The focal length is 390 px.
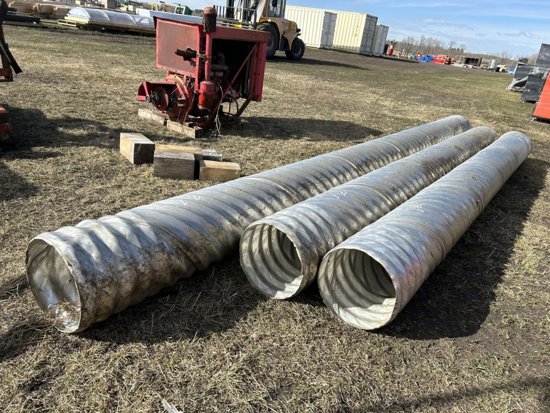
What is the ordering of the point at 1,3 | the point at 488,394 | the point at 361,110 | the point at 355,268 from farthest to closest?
the point at 361,110
the point at 1,3
the point at 355,268
the point at 488,394

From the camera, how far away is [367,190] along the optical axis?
3504 mm

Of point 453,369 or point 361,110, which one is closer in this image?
point 453,369

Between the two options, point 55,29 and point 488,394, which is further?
point 55,29

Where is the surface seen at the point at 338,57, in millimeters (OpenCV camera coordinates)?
(4587, -10730, 28188)

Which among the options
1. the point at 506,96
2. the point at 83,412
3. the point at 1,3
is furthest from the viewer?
the point at 506,96

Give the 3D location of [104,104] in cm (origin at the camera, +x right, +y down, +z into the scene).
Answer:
(-324, -193, 744)

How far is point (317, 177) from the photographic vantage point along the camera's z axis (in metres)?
3.82

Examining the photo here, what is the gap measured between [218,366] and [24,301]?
1.39m

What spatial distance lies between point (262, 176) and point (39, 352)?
2121mm

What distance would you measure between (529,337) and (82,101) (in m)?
7.70

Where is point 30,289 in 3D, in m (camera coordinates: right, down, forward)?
(-1.66, 0.56, 2.66)

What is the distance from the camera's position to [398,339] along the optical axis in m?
2.65

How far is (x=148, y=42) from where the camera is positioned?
762 inches

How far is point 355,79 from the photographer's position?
17.0 metres

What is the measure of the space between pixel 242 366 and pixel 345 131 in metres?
6.37

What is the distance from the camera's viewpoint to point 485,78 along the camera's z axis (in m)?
27.8

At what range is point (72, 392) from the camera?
6.65 ft

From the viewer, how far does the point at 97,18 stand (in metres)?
20.0

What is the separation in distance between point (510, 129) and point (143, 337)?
10478 mm

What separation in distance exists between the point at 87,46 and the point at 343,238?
15336 millimetres

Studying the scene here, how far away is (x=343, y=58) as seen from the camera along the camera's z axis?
27359 millimetres
